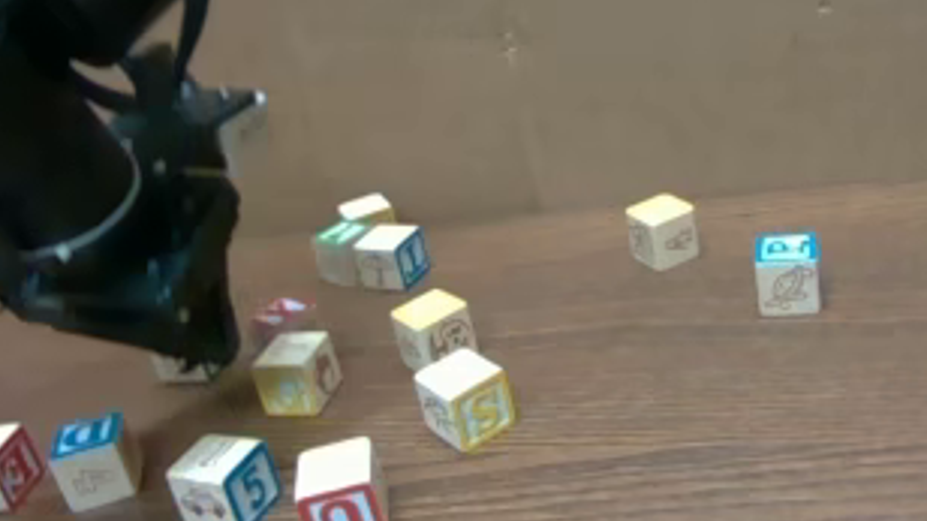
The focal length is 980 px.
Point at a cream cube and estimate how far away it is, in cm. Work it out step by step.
Pixel: (468, 399)
Opposite edges: (424, 420), (508, 378)
Apparent size = sqrt((508 - 424)**2 + (420 - 378)**2) = 94 px
Actual size ~ 4.3 cm
Distance from the camera = focal length * actual size / apparent size = 980 * 4.3 / 94 = 44.8 cm
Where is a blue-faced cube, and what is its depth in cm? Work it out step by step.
Pixel: (787, 251)
Opposite edges: (788, 233), (788, 314)
Apparent size = 314 - 233 = 81 px
Actual size ~ 4.0 cm
Distance from the camera = focal length * actual size / apparent size = 980 * 4.0 / 81 = 48.4 cm
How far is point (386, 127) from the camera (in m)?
0.660
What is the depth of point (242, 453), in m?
0.407
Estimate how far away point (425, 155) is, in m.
0.663
